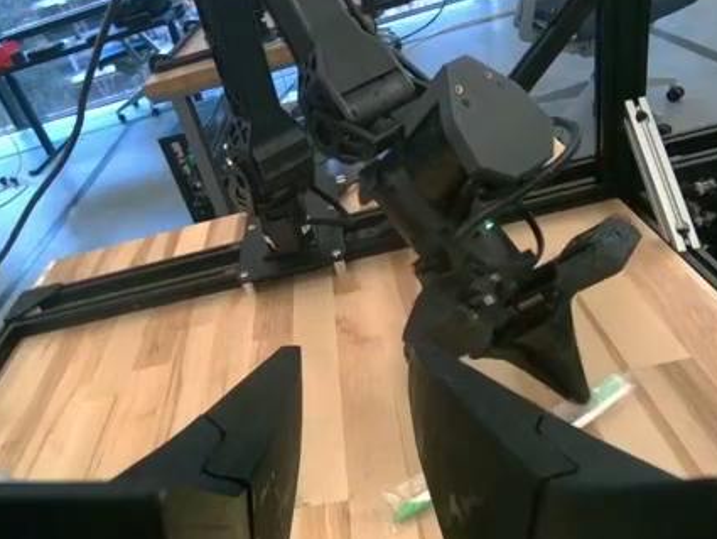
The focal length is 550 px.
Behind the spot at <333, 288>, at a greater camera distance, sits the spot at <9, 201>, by 119 inches.
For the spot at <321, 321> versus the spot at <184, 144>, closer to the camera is the spot at <321, 321>.
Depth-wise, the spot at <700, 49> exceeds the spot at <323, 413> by 101 inches.
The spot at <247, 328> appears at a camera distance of 22 inches.
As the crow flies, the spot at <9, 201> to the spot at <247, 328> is 153 inches.
